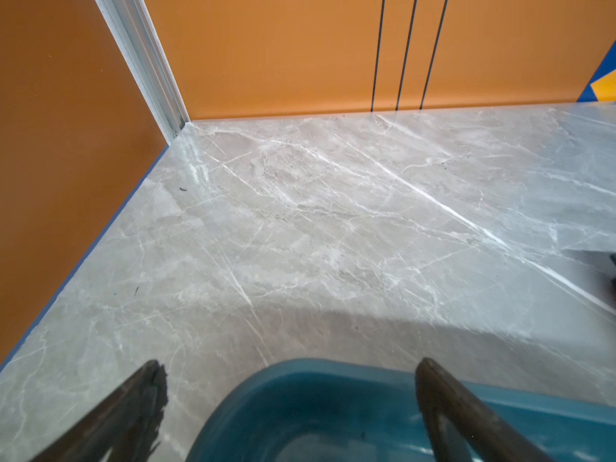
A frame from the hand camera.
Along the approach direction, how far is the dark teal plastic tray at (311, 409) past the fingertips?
23 mm

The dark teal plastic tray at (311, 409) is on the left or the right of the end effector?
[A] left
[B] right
B

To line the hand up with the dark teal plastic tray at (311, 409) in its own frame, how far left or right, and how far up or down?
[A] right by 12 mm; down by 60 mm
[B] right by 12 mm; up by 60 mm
A

